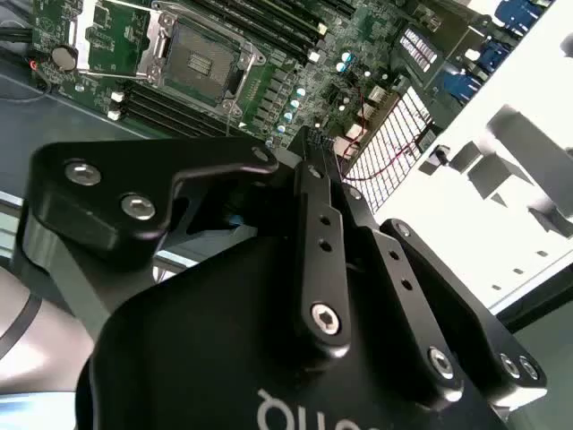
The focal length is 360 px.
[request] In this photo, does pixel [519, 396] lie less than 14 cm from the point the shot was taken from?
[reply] Yes
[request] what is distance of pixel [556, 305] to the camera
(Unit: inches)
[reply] 67.9 in
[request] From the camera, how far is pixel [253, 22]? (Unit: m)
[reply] 0.296 m
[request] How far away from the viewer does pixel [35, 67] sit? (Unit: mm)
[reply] 315 mm
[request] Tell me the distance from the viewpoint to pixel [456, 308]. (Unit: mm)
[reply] 103 mm
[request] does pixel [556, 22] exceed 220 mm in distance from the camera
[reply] No
